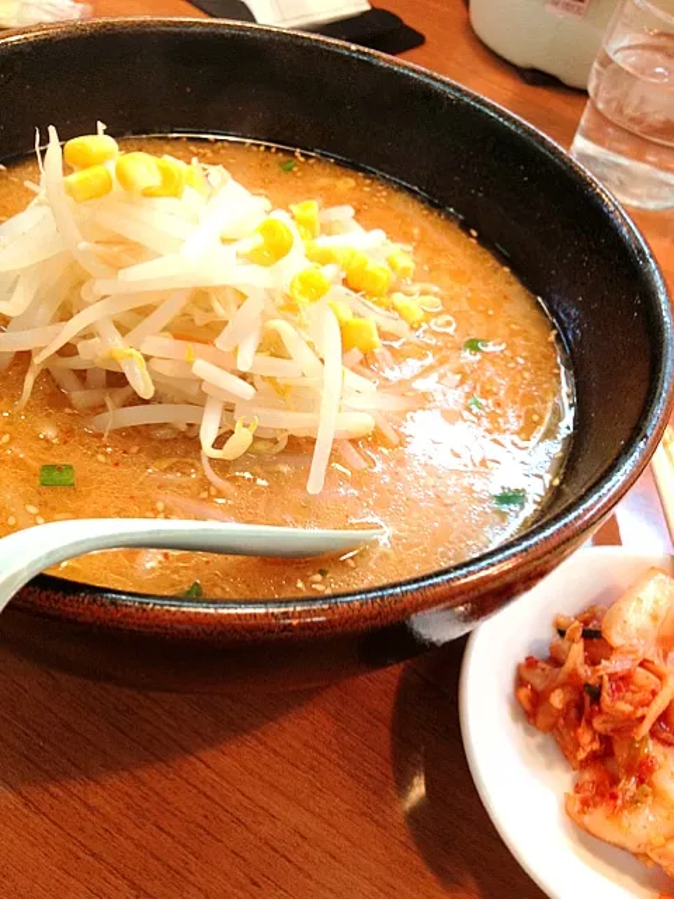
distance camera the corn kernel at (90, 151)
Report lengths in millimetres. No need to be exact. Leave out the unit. 275
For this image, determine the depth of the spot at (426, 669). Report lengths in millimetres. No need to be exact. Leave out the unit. 273
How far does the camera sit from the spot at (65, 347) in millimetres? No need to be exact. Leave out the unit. 278
